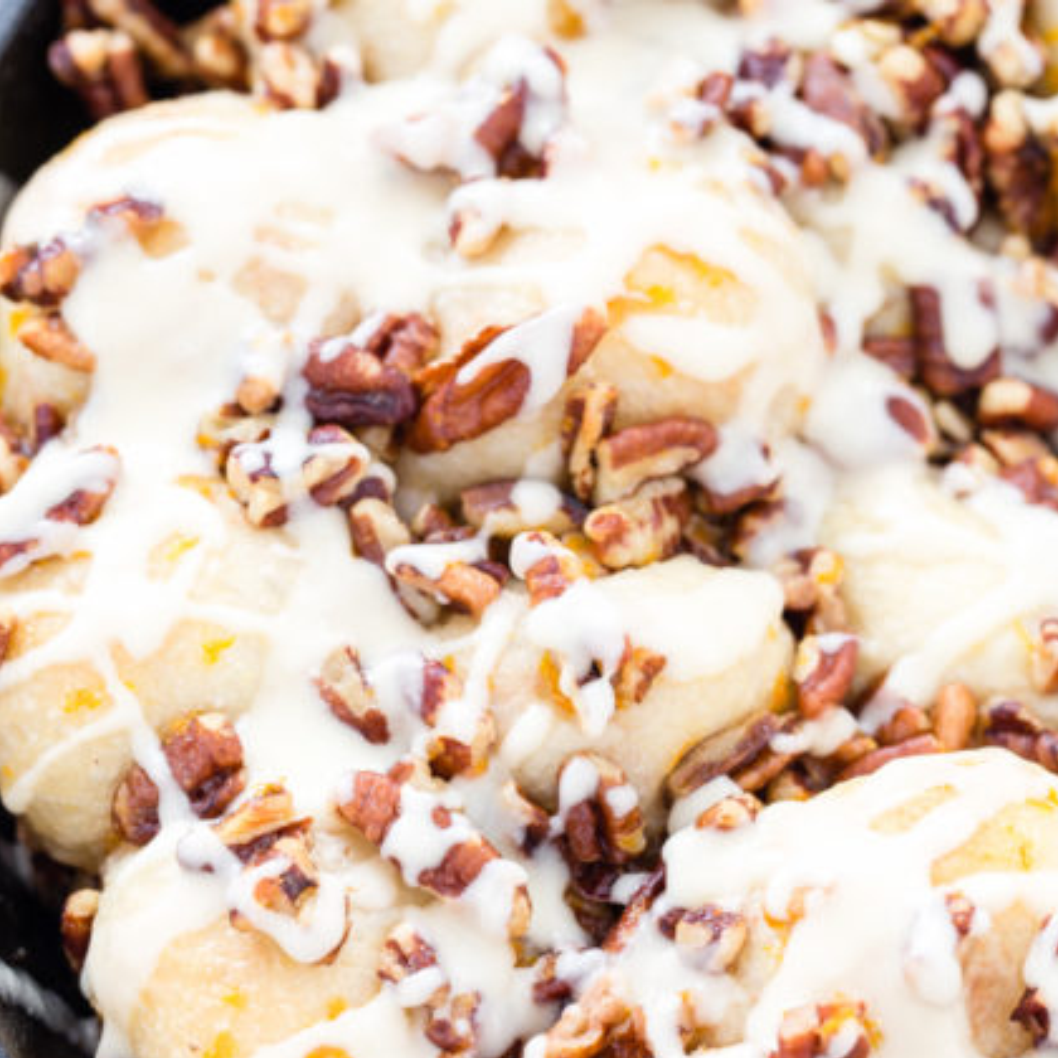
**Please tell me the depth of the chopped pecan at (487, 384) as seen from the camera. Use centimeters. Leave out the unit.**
32.4

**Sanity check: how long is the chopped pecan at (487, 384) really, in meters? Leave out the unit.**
0.025

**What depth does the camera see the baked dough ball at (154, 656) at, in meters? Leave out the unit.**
0.319

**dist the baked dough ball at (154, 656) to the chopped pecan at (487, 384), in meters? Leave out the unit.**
0.047

